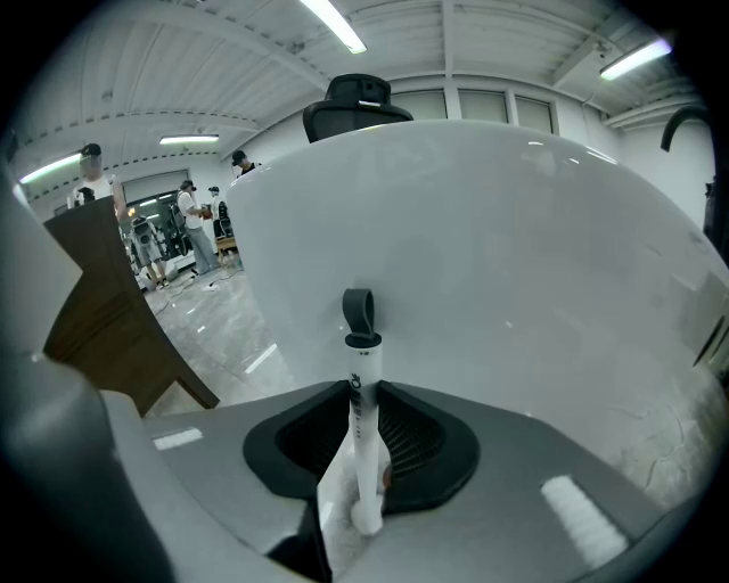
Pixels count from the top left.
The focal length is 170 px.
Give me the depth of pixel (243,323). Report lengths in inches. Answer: Estimated at 36.0 inches.
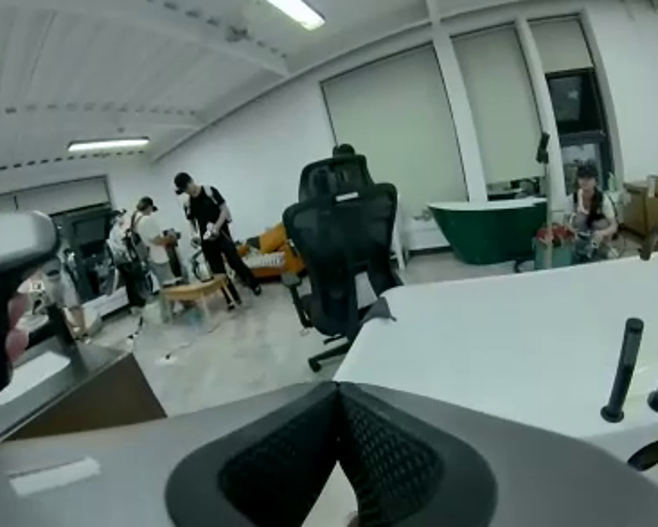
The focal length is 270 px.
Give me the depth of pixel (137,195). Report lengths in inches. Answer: Estimated at 171.8 inches.
